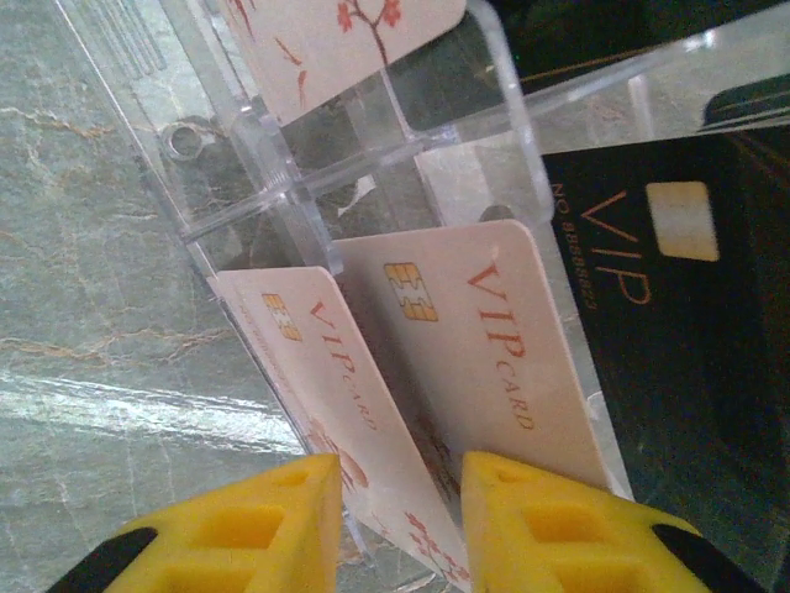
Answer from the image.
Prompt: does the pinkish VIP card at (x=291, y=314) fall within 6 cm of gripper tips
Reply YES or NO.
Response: YES

